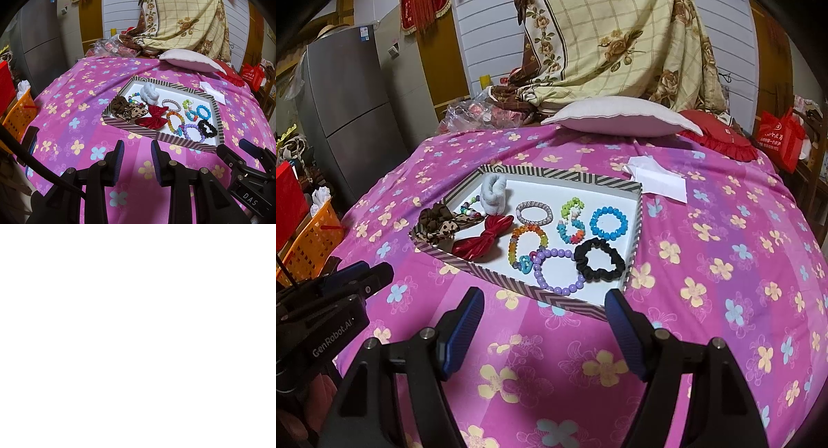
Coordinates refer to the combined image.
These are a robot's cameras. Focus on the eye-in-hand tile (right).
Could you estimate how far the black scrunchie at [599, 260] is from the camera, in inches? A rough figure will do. About 10 inches.
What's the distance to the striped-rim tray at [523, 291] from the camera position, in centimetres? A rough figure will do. About 23 centimetres.
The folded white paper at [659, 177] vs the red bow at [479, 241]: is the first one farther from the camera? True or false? True.
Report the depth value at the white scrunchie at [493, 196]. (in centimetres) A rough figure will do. About 31 centimetres.
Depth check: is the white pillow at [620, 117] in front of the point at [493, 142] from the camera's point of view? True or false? True.
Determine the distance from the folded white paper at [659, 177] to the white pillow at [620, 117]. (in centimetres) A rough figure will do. About 20 centimetres.
